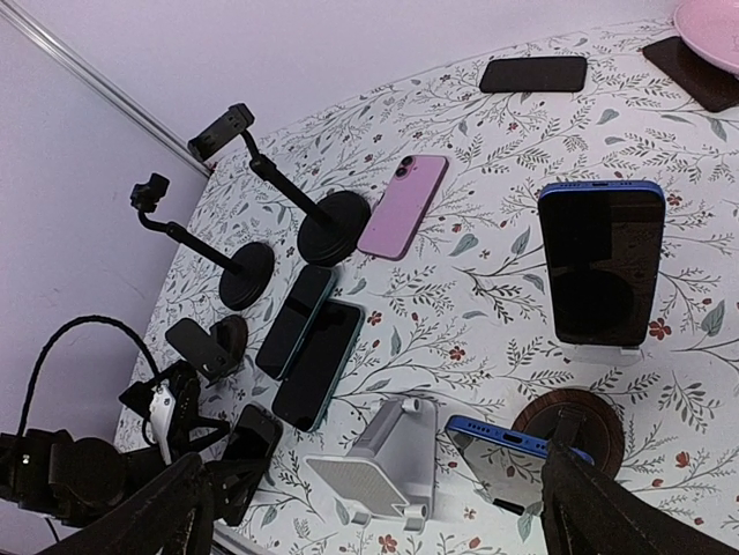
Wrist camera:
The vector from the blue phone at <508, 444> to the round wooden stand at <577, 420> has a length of 5.3 inches.
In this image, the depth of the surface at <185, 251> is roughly 30.4 inches.
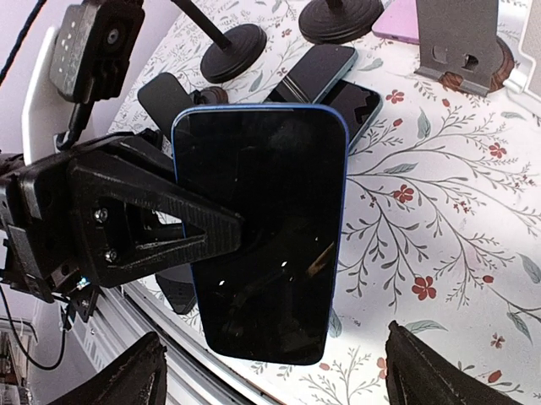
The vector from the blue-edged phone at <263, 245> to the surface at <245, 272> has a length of 0.7 inches.
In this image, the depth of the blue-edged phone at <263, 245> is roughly 4.9 inches.
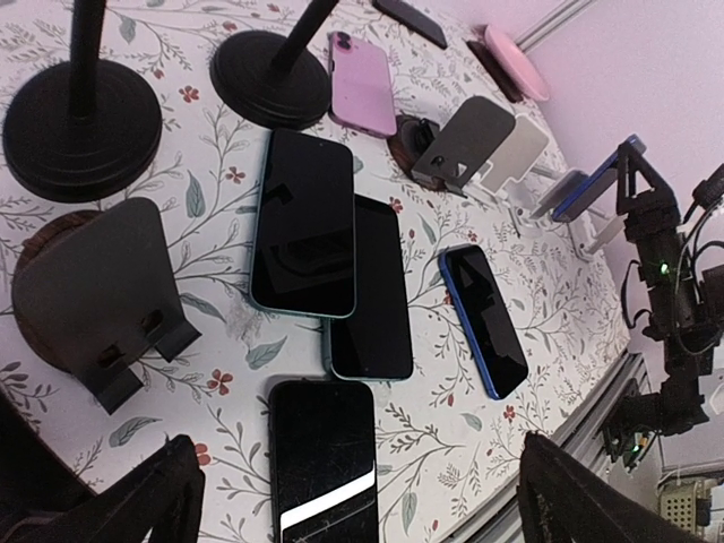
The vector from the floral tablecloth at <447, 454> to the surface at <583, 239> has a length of 18.9 inches.
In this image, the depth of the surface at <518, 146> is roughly 14.8 inches.
